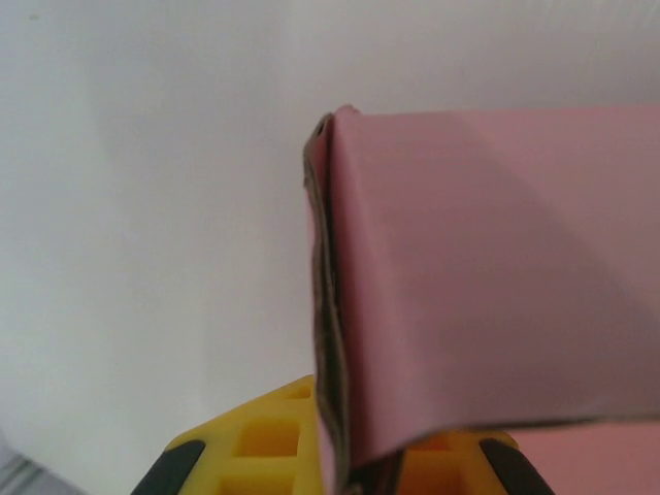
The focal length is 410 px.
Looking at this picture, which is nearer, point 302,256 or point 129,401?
point 302,256

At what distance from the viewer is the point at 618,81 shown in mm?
111

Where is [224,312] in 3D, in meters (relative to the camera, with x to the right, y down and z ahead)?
(-0.057, 0.036, 0.224)

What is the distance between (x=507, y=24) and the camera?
0.113 meters

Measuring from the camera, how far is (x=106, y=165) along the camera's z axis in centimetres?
20.2

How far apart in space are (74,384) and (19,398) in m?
0.133

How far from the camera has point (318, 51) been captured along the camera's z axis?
0.137 m

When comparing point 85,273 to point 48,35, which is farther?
point 85,273

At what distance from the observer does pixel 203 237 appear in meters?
0.201

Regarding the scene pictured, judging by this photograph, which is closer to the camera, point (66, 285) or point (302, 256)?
point (302, 256)

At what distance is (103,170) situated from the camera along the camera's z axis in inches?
8.05

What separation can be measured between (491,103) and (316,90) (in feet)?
0.194

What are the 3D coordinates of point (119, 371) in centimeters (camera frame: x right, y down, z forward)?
(-15.9, 9.5, 30.7)

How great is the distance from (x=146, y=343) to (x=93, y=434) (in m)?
0.203

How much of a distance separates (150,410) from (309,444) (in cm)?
30.7

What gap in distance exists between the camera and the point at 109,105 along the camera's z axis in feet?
0.598

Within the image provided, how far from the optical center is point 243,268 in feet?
0.659

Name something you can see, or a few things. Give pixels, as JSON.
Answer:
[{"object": "folded pink paper box", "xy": [485, 279]}]
